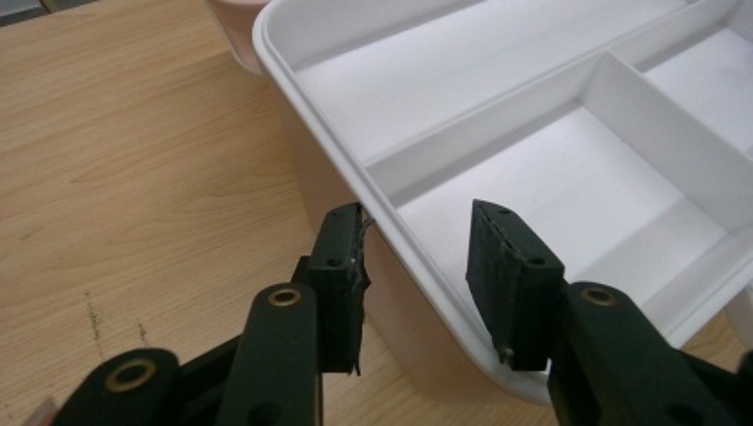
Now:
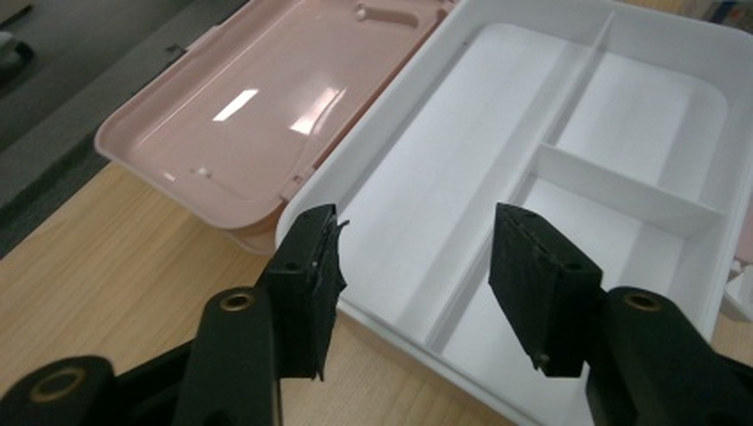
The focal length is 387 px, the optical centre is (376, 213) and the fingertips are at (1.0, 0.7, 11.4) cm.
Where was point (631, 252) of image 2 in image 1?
[645, 228]
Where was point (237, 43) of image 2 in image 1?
out of view
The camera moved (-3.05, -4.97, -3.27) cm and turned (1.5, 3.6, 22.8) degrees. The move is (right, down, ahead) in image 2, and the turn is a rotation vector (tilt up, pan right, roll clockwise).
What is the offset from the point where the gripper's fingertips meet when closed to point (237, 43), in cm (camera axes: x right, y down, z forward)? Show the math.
In image 1: out of view, so can't triangulate
Depth ≈ 28.3 cm
Right of the camera ≈ -10.3 cm
Down from the camera ≈ -12.5 cm
From the fingertips = (right, down, depth) - fingertips = (-10.3, -12.5, 28.3) - (1.0, 0.7, 11.4) = (-11.3, -13.2, 16.9) cm
Between the fingers? no
